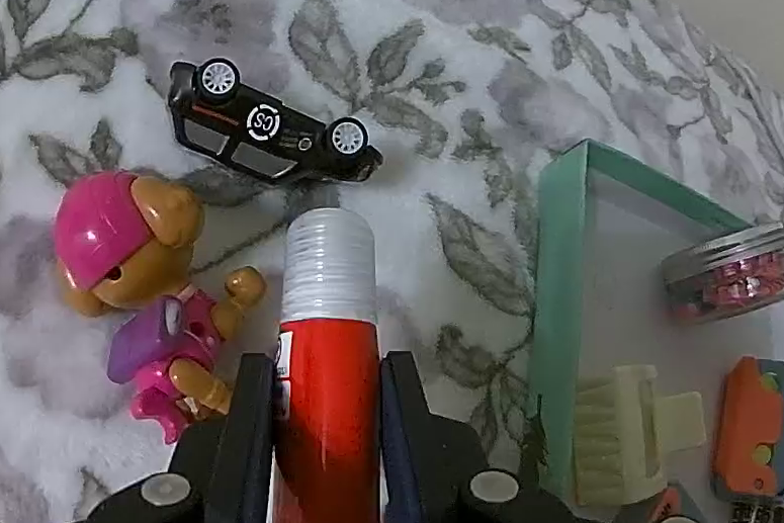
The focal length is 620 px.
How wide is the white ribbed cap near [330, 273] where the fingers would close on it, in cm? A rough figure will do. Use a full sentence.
The true width of the white ribbed cap near [330, 273] is 2 cm.
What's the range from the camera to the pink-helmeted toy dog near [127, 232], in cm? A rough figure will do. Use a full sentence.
Measured from the camera, the pink-helmeted toy dog near [127, 232] is 16 cm away.
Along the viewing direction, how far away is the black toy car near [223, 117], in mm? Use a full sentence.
The camera sees the black toy car near [223, 117] at a depth of 186 mm.
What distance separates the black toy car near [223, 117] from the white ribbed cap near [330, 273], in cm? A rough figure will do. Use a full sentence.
The 3D distance between the black toy car near [223, 117] and the white ribbed cap near [330, 273] comes to 8 cm.
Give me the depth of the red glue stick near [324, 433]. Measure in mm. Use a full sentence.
Measured from the camera, the red glue stick near [324, 433] is 107 mm away.
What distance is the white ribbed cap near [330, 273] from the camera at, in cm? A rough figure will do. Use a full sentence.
The z-distance from the camera to the white ribbed cap near [330, 273] is 12 cm.
